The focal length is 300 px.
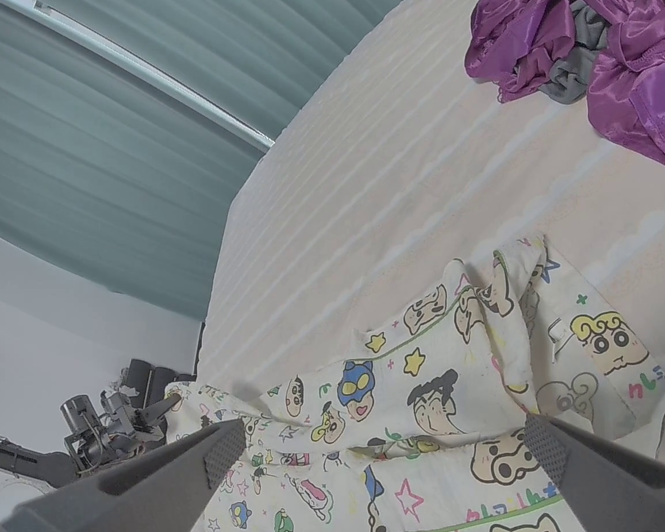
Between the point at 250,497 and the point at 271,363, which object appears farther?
the point at 271,363

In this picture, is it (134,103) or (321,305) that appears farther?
(134,103)

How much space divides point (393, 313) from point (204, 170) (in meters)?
1.733

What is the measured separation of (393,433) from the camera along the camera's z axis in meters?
0.195

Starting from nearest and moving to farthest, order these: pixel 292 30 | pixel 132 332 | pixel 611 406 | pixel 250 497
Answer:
pixel 611 406, pixel 250 497, pixel 292 30, pixel 132 332

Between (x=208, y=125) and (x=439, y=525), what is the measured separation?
5.940ft

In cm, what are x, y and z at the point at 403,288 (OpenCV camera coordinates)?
(7.2, 2.3, 29.3)

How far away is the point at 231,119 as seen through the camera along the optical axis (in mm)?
1465

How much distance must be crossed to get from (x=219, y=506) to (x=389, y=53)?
3.383ft

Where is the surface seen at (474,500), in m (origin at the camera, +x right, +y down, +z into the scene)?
(0.075, 0.132, 0.126)

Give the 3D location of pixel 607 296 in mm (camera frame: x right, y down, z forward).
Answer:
(173, 18, 139)

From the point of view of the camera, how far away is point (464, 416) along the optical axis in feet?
0.501

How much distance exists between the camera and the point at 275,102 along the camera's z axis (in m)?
1.477

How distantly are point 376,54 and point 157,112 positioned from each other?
1.268m

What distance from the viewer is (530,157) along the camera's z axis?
0.228 m

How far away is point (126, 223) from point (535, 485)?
229.0cm

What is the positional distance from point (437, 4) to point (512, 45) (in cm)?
61.0

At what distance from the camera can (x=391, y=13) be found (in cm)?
92.2

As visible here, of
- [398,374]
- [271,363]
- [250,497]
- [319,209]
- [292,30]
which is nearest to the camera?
[398,374]

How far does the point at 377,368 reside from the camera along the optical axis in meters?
0.250

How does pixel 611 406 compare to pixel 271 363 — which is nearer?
pixel 611 406

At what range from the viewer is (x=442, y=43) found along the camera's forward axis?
18.47 inches

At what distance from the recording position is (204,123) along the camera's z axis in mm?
1494
